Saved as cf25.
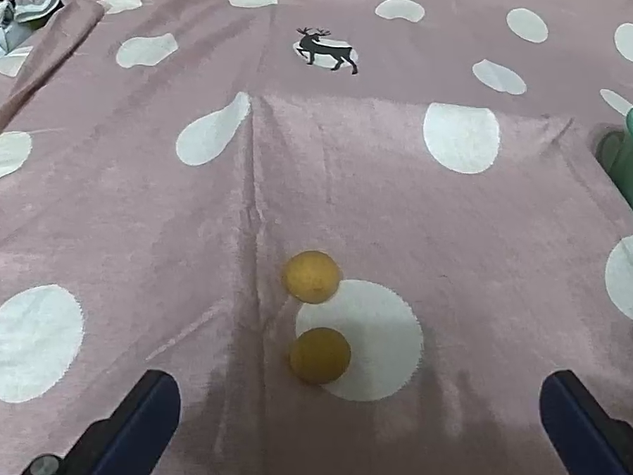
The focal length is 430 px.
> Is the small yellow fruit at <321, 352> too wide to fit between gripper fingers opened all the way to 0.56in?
Yes
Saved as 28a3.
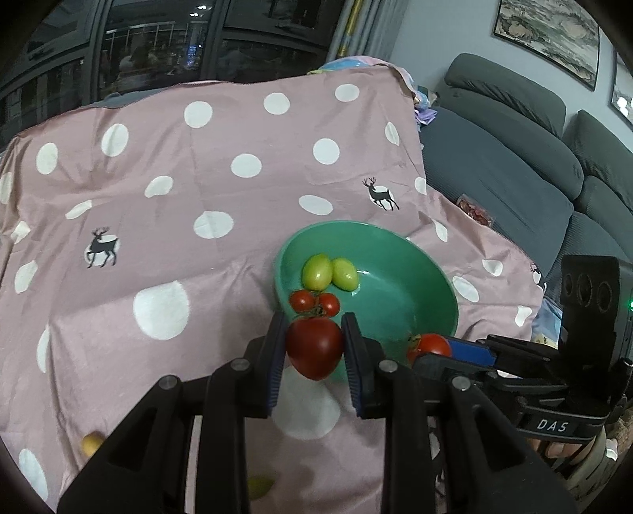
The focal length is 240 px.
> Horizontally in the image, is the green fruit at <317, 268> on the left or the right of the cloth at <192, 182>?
Right
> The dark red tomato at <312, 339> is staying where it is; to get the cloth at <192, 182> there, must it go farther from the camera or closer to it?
Closer
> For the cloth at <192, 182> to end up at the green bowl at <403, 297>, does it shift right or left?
Right
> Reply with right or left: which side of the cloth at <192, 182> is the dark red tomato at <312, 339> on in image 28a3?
Right
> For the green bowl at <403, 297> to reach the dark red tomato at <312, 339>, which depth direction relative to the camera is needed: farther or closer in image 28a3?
Closer
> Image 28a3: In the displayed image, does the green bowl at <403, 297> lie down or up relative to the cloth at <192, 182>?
Down
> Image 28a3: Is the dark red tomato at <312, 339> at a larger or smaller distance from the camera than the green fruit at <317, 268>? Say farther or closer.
Closer
